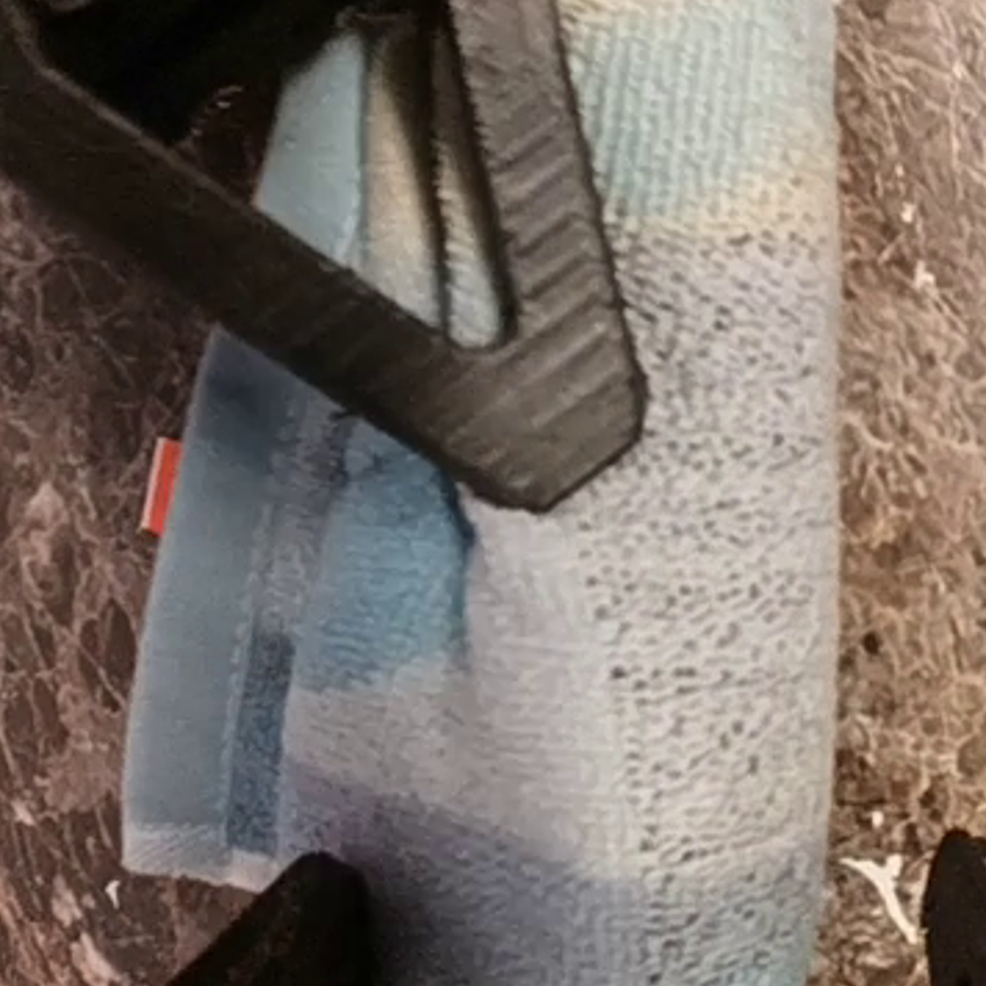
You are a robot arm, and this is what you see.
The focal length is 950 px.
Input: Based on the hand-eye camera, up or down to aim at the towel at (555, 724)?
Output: up
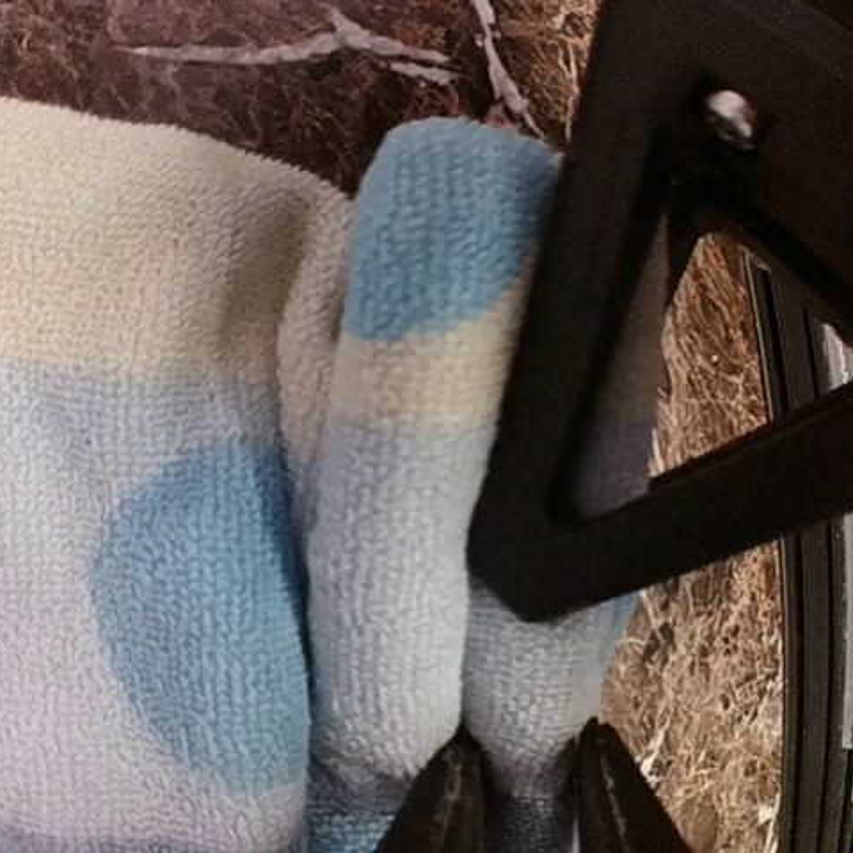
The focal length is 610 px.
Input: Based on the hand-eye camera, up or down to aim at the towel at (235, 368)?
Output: up
